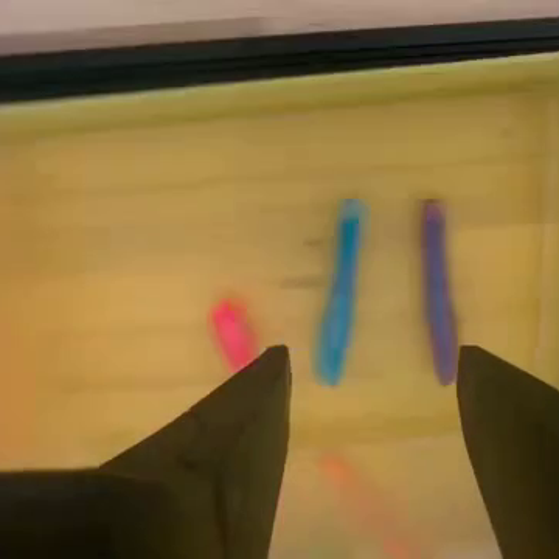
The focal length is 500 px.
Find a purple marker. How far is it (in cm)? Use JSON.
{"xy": [438, 308], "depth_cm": 24.0}
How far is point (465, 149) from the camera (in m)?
0.218
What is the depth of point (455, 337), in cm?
24.7
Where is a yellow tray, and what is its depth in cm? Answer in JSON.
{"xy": [70, 218], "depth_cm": 22.4}
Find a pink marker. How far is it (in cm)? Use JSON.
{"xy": [235, 339], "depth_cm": 23.8}
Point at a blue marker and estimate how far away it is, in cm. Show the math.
Location: (339, 312)
Endpoints: (326, 385), (357, 201)
Span in the image = √((357 - 326)² + (385 - 201)²) = 187 px
True span ≈ 9.0 cm
Depth = focal length · true span / span in the image = 500 · 9.0 / 187 = 24.1 cm
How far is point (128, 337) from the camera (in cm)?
24.3
